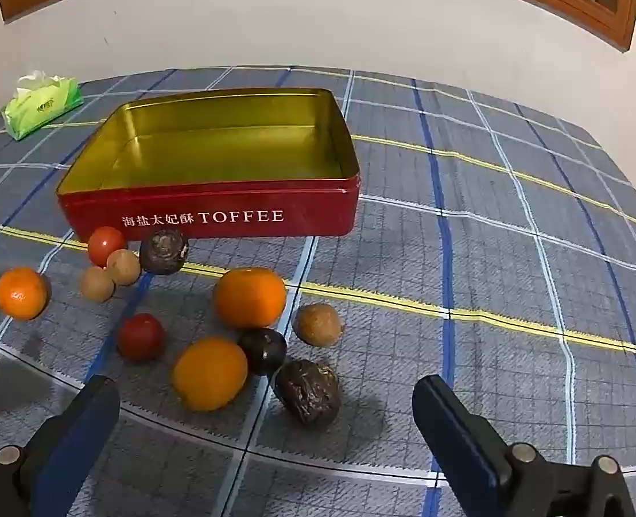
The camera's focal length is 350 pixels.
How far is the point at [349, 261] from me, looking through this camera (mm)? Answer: 253mm
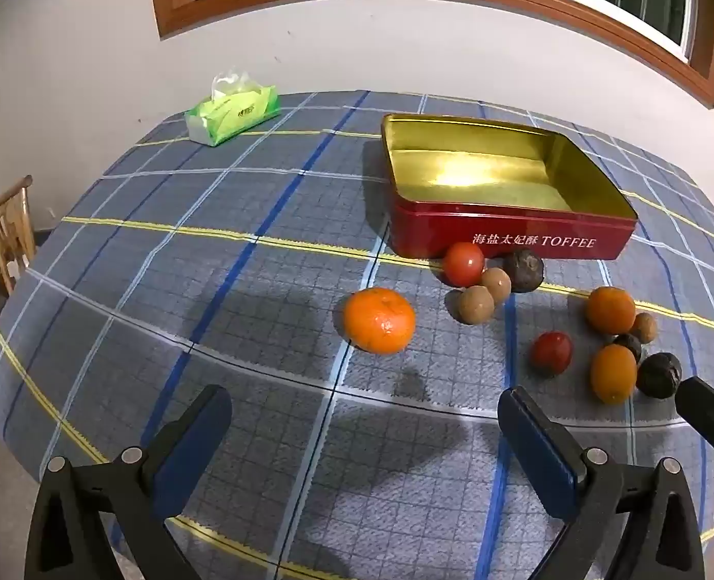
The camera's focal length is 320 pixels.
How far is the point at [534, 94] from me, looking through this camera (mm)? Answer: 539mm
